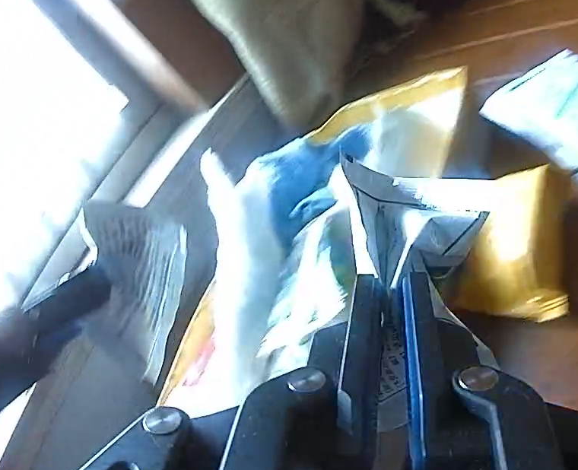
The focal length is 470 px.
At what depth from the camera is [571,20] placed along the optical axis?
0.298 meters

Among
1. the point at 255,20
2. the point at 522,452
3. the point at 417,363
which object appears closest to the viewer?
the point at 522,452

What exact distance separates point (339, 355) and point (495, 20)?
1.338ft

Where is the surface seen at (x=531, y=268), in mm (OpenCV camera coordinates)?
(107, 18, 189)

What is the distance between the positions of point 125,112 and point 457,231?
51.5cm

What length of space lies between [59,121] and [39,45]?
10.2cm

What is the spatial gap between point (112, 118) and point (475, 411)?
56.6 cm

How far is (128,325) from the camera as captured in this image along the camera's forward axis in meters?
0.223

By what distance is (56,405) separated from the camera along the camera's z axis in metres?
0.416

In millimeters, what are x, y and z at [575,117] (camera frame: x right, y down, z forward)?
(148, -59, 204)

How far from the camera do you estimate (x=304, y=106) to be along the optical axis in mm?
468

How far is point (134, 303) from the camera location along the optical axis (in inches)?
8.88

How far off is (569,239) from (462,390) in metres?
0.171

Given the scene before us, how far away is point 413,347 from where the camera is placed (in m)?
0.092

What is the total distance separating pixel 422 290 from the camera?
11.1 cm

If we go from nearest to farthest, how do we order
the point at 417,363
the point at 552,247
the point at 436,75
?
the point at 417,363 < the point at 552,247 < the point at 436,75

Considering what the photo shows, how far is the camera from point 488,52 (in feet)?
1.172

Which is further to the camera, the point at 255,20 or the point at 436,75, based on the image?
the point at 255,20

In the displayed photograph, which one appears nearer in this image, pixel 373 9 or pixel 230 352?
pixel 230 352

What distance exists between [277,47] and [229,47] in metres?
0.081

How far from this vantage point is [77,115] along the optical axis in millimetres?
537

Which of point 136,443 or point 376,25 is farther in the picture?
point 376,25

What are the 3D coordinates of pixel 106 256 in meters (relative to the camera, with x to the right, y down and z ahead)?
(-0.093, 0.013, 0.223)
